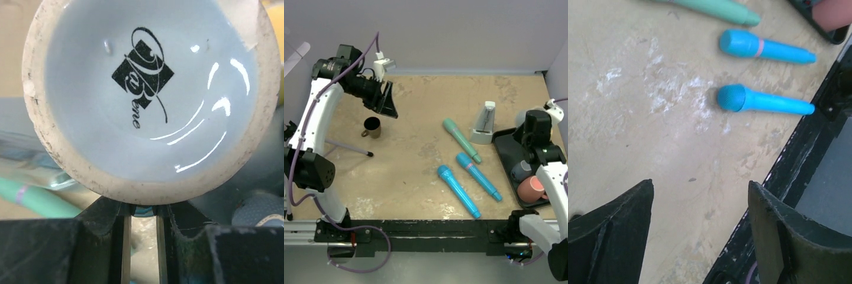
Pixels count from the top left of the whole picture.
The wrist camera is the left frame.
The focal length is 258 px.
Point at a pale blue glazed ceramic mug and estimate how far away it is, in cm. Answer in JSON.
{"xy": [145, 89], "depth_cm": 9.3}
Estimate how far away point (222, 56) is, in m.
0.09
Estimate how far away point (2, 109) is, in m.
0.20
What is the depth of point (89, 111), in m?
0.09
